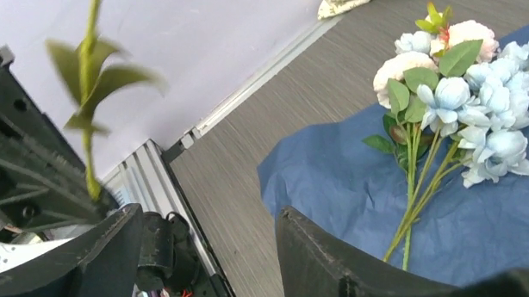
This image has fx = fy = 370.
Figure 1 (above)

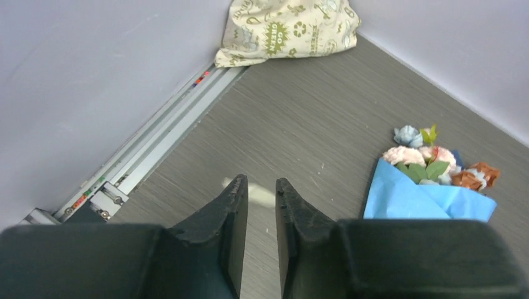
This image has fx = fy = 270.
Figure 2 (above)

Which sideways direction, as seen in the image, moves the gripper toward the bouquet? right
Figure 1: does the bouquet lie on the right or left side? right
